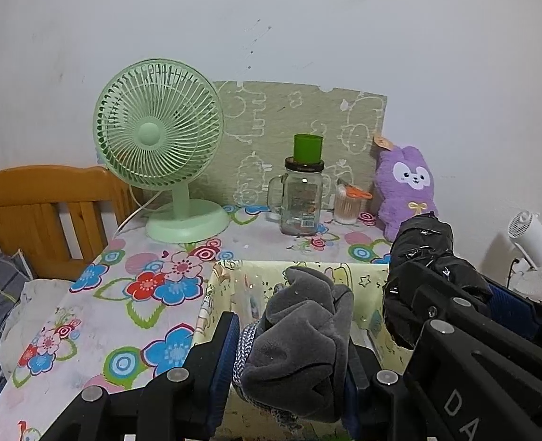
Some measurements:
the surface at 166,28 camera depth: 0.503 meters
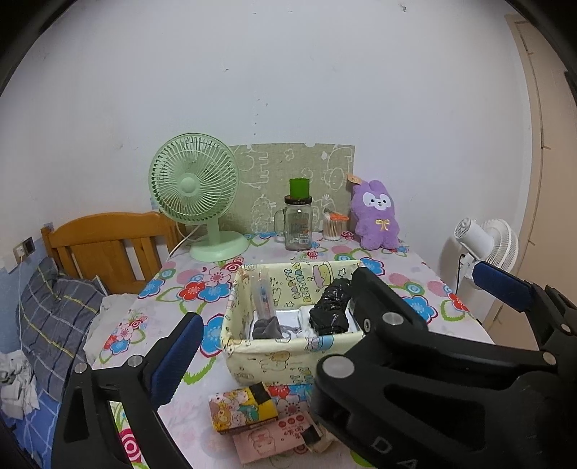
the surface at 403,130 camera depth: 0.578 meters
